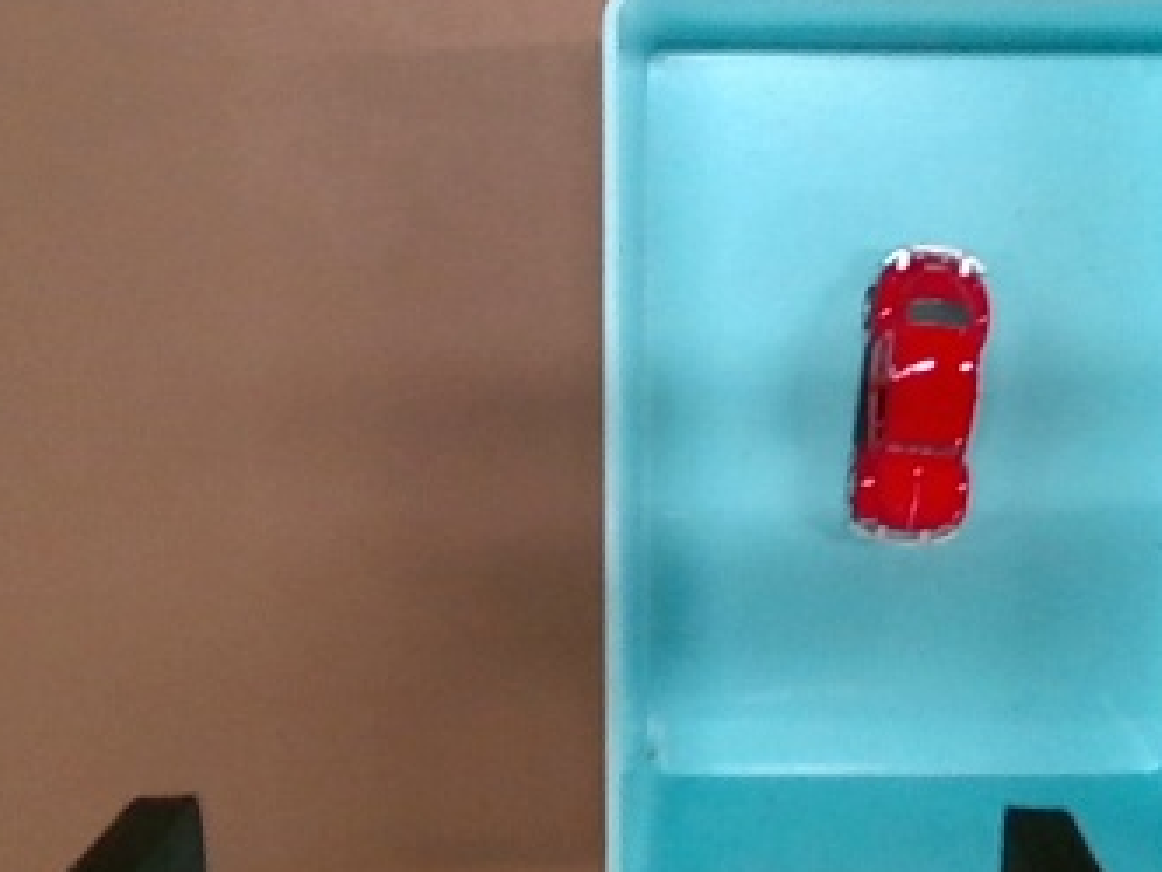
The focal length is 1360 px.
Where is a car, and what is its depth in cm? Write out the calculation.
Pixel: (925, 299)
Edge pixels: (907, 536), (934, 247)
Apparent size = √((934 - 907)² + (536 - 247)²) = 290 px
True size ≈ 11.3 cm
Distance = focal length · true size / apparent size = 1360 · 11.3 / 290 = 53.0 cm
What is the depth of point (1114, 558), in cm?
55.6
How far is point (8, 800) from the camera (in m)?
0.559
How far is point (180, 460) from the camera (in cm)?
54.1
